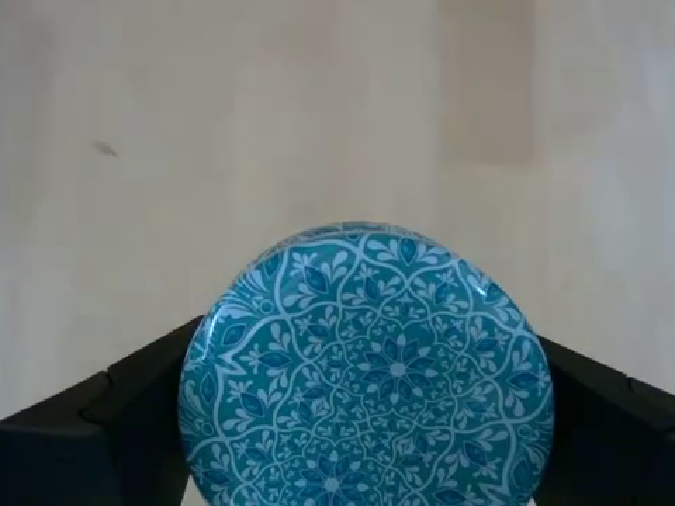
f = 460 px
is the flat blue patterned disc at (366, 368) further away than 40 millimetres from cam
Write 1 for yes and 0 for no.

1

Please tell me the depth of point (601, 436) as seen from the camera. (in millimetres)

Around 70 millimetres.

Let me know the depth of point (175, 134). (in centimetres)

Around 21.5 centimetres.

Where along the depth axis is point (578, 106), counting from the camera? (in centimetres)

Around 22.1 centimetres.

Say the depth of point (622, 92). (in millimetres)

Around 222 millimetres.

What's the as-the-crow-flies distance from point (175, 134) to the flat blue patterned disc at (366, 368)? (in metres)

Around 0.182 metres.

